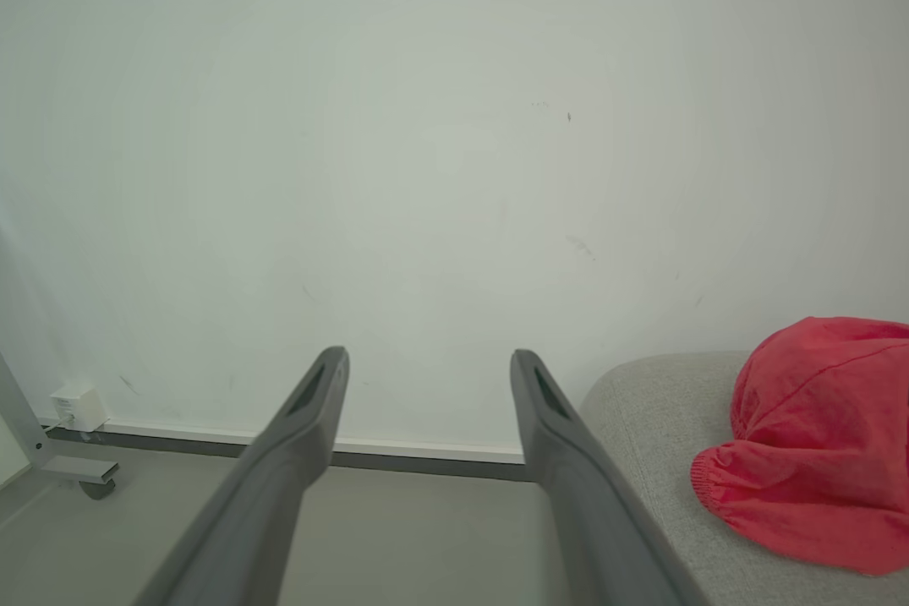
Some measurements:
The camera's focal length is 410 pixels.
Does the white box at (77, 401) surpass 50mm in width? yes
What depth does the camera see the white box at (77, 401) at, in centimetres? approximately 84.9cm
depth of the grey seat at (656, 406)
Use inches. approximately 14.9in
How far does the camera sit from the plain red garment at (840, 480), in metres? approximately 0.206m
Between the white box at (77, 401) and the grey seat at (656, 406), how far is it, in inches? approximately 42.0in
